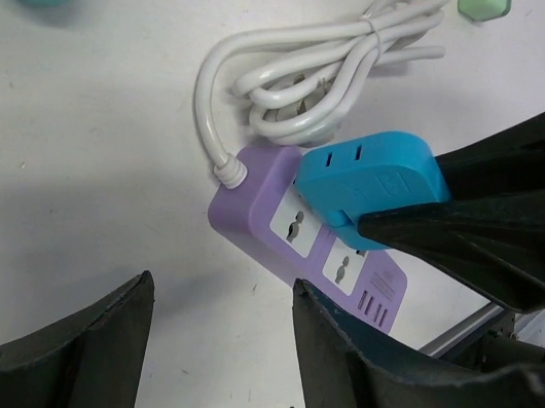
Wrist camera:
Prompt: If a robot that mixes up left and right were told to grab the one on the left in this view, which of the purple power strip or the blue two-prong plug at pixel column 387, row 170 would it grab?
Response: the blue two-prong plug

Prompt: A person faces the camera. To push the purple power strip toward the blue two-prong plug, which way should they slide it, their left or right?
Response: left

